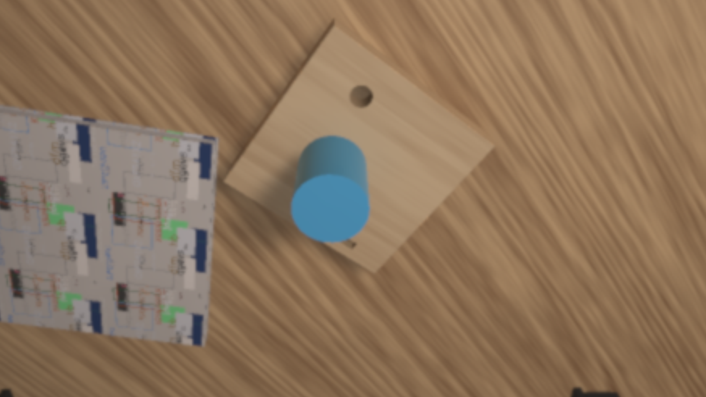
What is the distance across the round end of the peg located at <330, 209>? 4 cm
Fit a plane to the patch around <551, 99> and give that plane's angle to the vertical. 90 degrees
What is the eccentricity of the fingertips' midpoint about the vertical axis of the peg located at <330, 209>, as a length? 6 cm
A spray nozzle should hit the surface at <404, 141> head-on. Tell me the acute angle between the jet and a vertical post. 0 degrees
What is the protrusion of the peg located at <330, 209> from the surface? 5 cm
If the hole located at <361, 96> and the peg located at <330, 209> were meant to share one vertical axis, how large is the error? 4 cm
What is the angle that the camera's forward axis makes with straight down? 29 degrees
